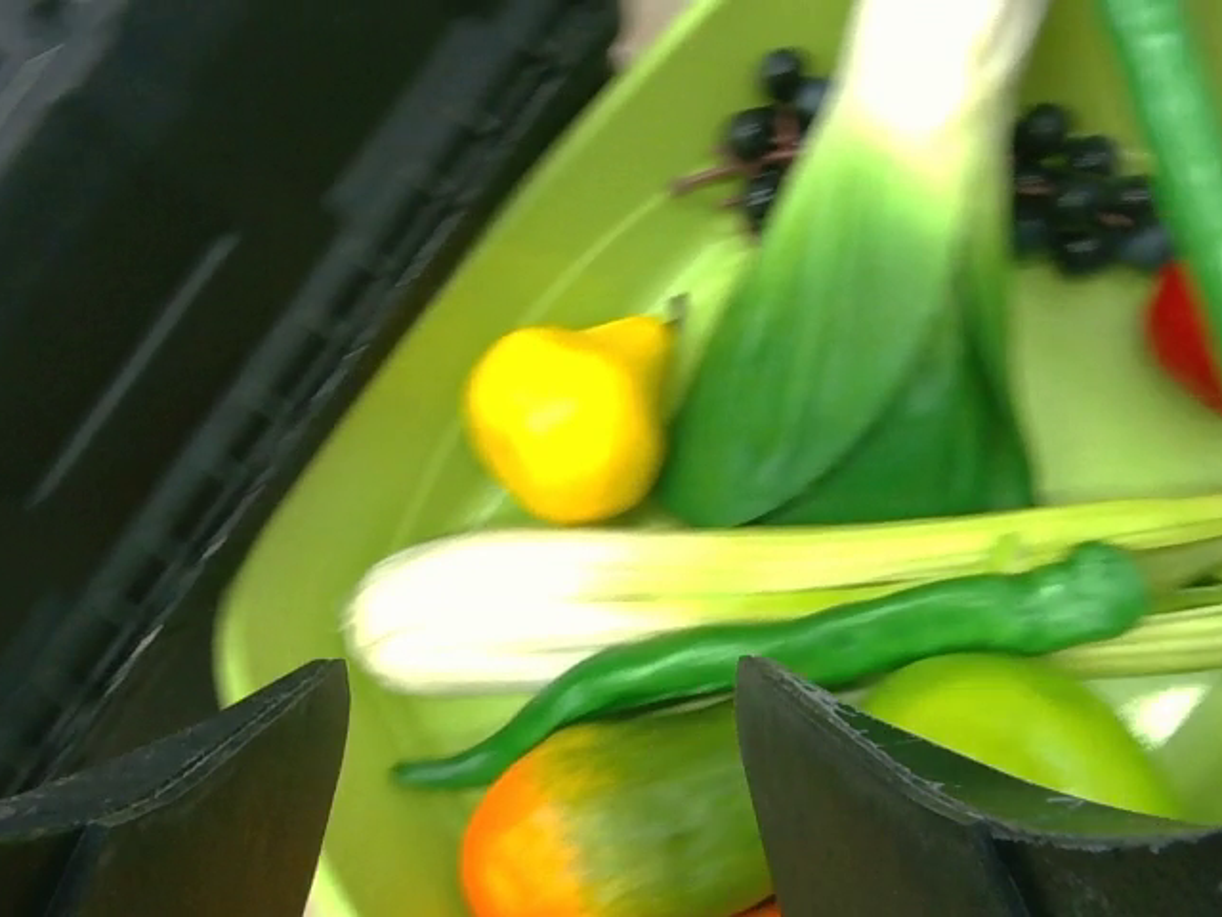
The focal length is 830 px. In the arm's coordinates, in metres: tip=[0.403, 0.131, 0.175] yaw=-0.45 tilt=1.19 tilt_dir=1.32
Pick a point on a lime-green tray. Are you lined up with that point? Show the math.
Lime-green tray: at (596, 247)
Going straight down, the gripper lands at: (708, 731)
Error right in the picture ≈ -0.027 m
Error up in the picture ≈ 0.180 m
Picture right, in the arm's axes = (cos(yaw), sin(yaw)) = (cos(-0.45), sin(-0.45)) = (0.900, -0.435)
Picture up, in the arm's axes = (-sin(yaw), cos(yaw)) = (0.435, 0.900)
Move = error right * picture right + error up * picture up = -0.027 * (0.900, -0.435) + 0.180 * (0.435, 0.900) = (0.054, 0.174) m
Target = tip + move = (0.403, 0.131) + (0.054, 0.174) = (0.457, 0.305) m
Distance to move = sqrt(0.054^2 + 0.174^2) = 0.182 m
Lined up (within 0.02 m)? 0.182 >= 0.02, so no
